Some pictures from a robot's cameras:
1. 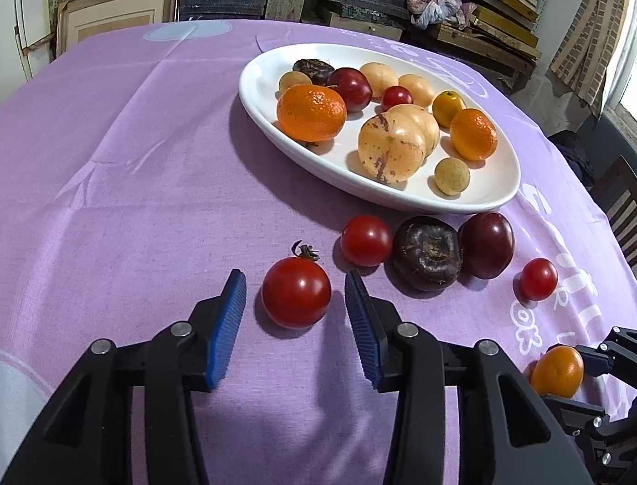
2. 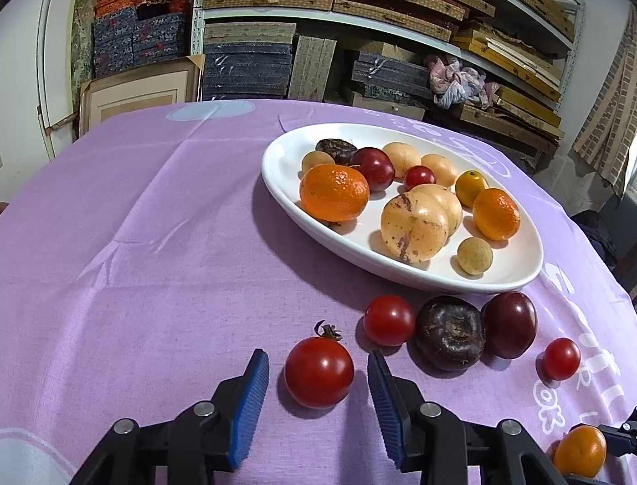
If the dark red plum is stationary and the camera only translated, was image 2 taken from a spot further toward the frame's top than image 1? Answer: Yes
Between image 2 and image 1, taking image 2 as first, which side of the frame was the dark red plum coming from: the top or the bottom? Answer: The bottom
